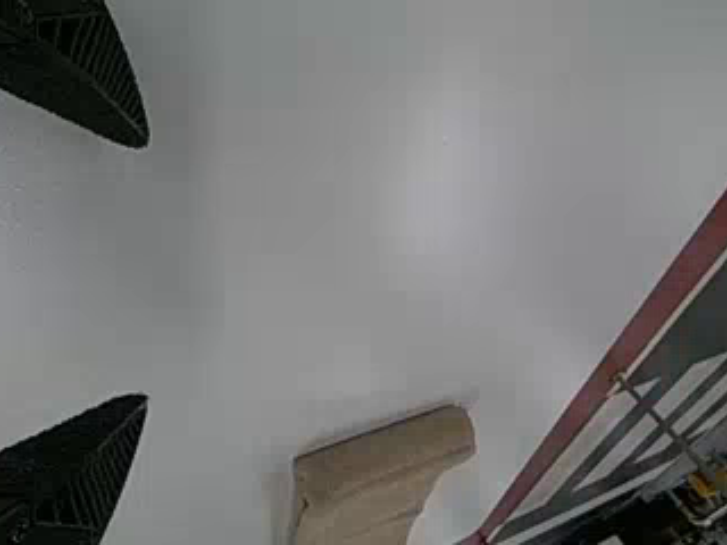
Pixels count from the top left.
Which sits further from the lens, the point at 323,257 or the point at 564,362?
The point at 564,362, I'd say.

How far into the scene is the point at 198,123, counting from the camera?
It's 196 mm away.

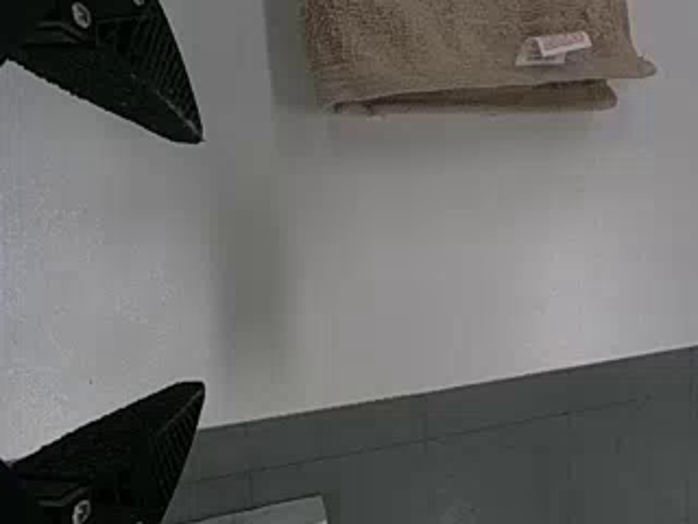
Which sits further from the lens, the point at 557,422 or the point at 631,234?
The point at 557,422, I'd say.

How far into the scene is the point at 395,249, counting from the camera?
It's 228 mm away.

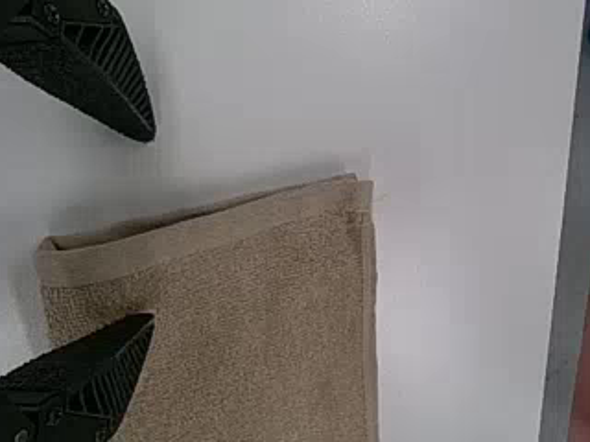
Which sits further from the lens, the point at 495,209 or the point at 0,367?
The point at 495,209, I'd say.

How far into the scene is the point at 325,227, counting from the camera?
It's 221 mm away.

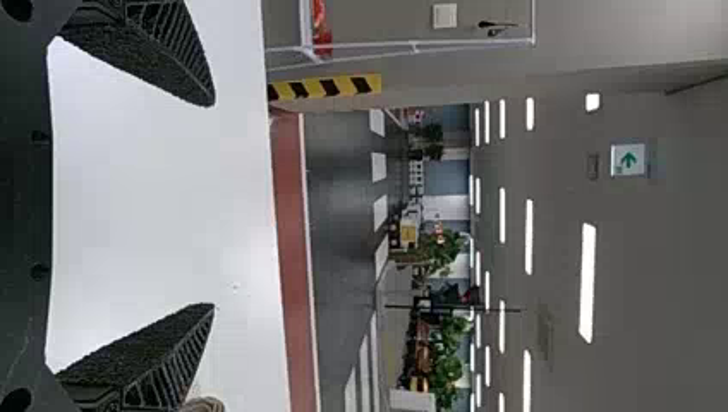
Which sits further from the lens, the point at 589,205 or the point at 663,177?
The point at 589,205, I'd say.

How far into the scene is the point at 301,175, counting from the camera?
It's 3208 mm away.

